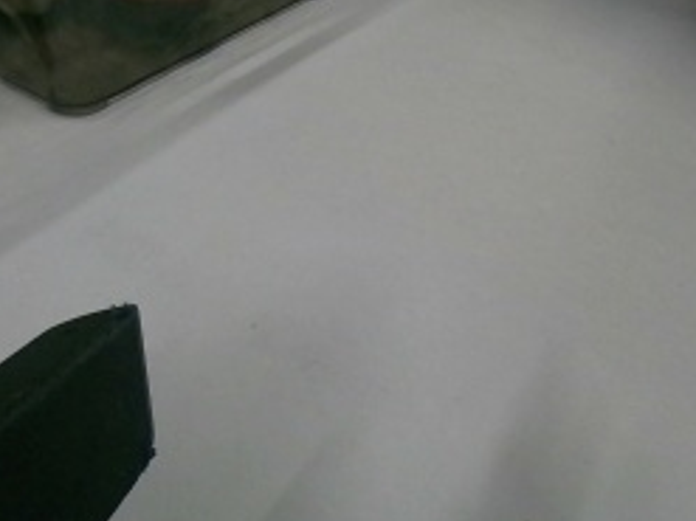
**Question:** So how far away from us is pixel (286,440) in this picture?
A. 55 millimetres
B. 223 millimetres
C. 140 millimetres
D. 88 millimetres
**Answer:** C.

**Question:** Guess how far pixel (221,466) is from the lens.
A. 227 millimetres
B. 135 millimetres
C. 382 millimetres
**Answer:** B.

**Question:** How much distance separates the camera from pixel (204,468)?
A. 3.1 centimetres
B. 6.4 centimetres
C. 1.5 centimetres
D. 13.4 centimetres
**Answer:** D.

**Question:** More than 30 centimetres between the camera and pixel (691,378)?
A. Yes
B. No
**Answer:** B.

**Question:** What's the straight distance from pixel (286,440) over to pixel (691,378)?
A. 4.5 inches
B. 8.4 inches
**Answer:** A.

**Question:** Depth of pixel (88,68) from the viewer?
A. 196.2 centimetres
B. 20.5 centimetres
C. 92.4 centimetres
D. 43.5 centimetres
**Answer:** B.

